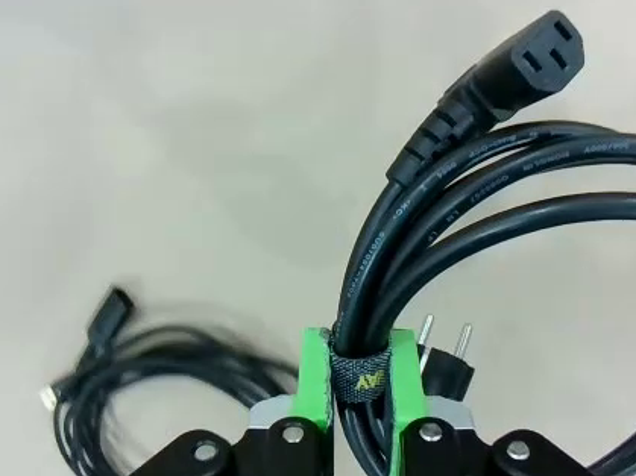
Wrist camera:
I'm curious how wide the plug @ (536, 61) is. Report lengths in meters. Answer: 0.014 meters
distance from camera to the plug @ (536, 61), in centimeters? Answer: 11.0 centimeters
